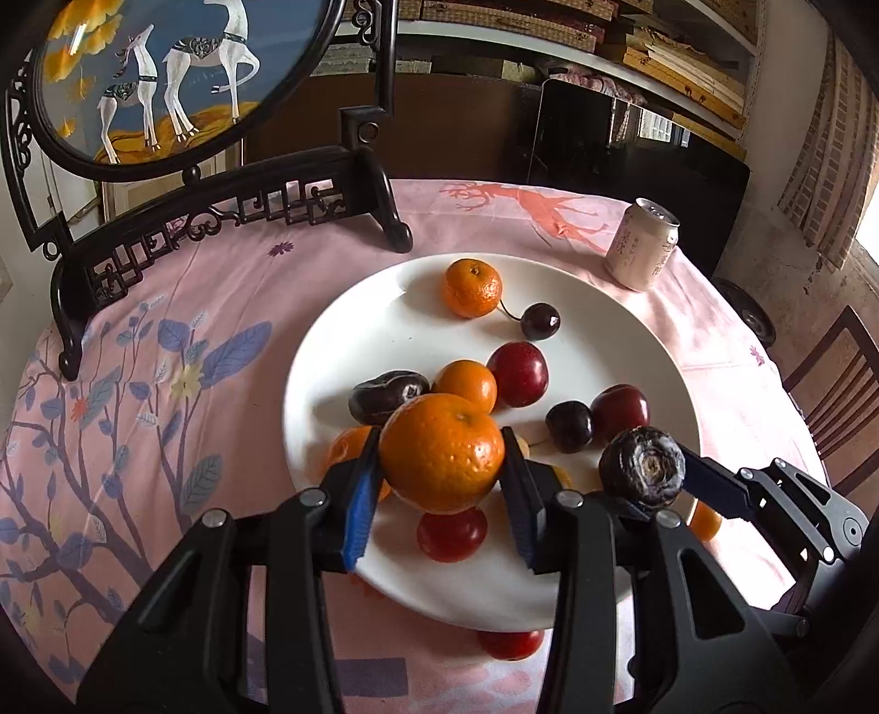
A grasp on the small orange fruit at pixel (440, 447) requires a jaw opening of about 3.8 cm.
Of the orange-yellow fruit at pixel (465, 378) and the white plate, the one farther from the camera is the white plate.
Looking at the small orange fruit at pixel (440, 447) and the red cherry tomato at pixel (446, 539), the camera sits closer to the small orange fruit.
